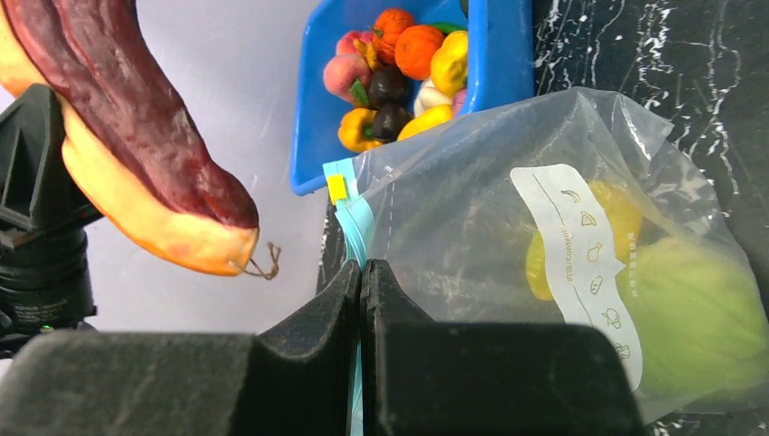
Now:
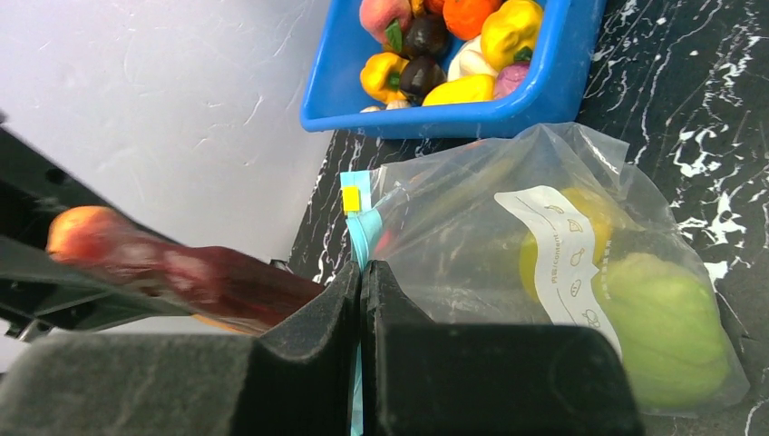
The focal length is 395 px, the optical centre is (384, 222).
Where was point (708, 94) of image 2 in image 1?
[642, 69]
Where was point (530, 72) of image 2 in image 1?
[470, 89]
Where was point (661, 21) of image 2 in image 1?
[583, 18]
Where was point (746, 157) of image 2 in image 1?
[692, 115]
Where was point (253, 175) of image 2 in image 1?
[262, 250]
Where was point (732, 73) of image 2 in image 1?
[656, 45]
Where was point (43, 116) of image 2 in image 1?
hidden
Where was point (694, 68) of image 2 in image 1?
[622, 50]
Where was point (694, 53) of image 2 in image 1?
[619, 37]
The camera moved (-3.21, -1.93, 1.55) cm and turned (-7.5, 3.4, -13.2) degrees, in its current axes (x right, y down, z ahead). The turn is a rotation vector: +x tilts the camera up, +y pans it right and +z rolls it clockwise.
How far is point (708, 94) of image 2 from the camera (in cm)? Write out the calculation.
Same point in image 1: (642, 69)
Lens distortion: small
Corrected for the turn = (642, 69) rotated by (7.5, -3.4, 13.2) degrees = (656, 77)
Parallax in x = 656 − 708 = -52 px
Pixels from centre = 656 − 384 = 272 px
Depth = (focal length × move right − pixels from centre × move ahead) ÷ parallax = (395 × (-3.21) − 272 × 1.55) ÷ (-52) = (-1267.95 − 421.6) ÷ (-52) = -1689.55 ÷ (-52) = 32.5 cm
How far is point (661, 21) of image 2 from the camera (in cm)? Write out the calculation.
Same point in image 1: (583, 18)
Lens distortion: small
Corrected for the turn = (583, 18) rotated by (7.5, -3.4, 13.2) degrees = (616, 8)
Parallax in x = 616 − 661 = -45 px
Pixels from centre = 616 − 384 = 232 px
Depth = (focal length × move right − pixels from centre × move ahead) ÷ parallax = (395 × (-3.21) − 232 × 1.55) ÷ (-45) = (-1267.95 − 359.6) ÷ (-45) = -1627.55 ÷ (-45) = 36.2 cm
